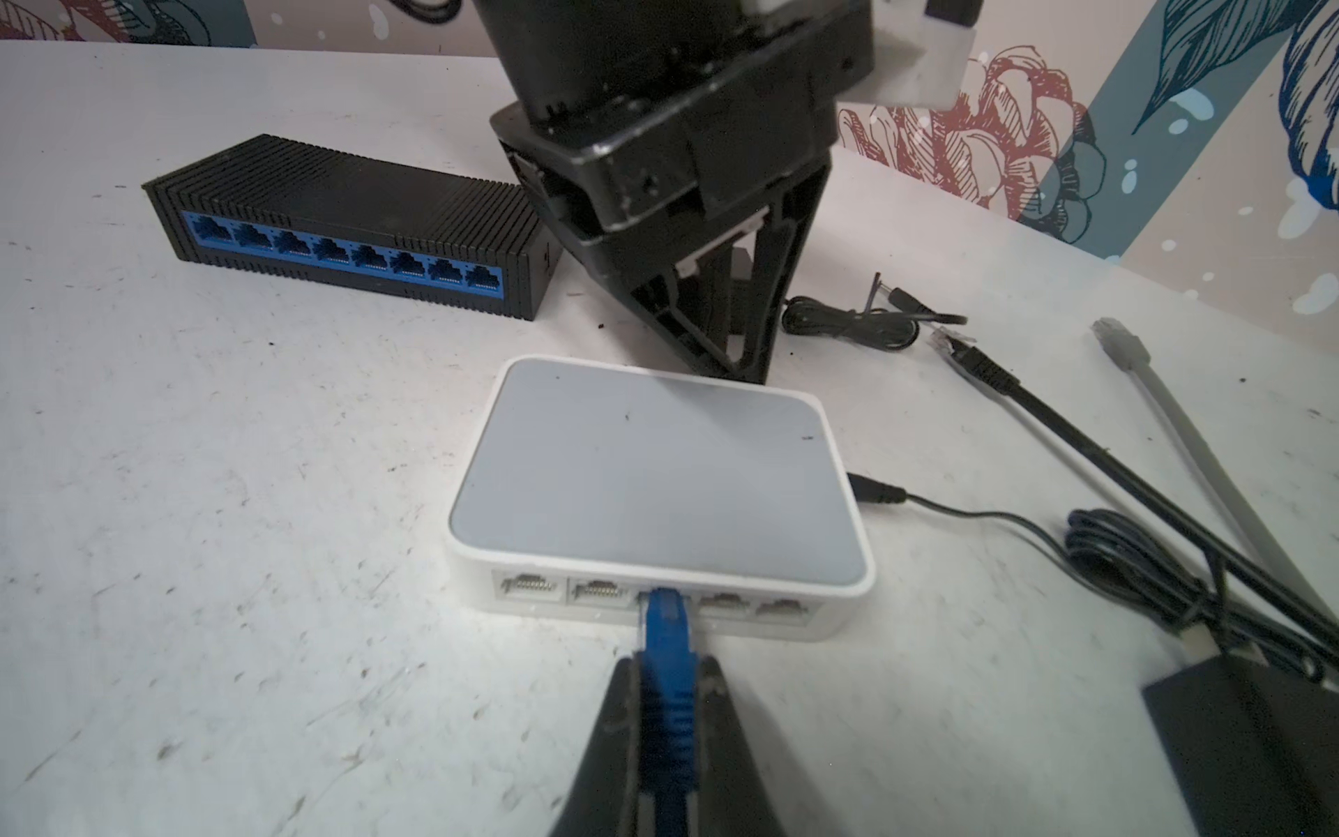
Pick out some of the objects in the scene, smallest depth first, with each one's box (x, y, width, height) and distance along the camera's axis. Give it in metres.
white network switch: [448, 356, 427, 284], 0.115 m
coiled black cable: [849, 474, 490, 209], 0.145 m
black network switch: [144, 135, 417, 184], 0.176 m
coiled black cable: [781, 296, 185, 56], 0.218 m

